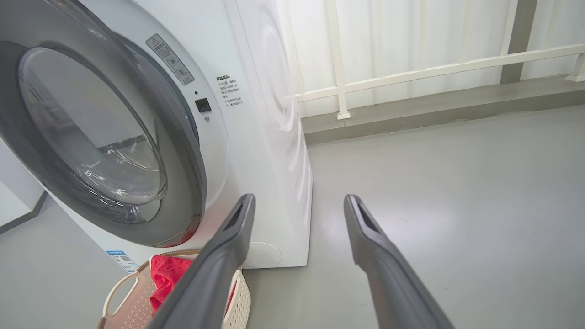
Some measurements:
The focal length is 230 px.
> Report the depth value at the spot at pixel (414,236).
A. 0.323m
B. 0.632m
B. 0.632m
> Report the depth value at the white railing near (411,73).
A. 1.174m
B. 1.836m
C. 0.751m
A. 1.174m
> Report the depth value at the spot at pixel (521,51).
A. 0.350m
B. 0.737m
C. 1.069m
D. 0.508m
C. 1.069m
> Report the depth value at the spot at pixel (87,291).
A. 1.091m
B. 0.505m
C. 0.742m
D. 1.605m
C. 0.742m
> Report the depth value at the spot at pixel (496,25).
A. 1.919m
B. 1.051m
B. 1.051m
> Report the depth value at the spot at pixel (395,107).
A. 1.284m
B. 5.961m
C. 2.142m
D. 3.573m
A. 1.284m
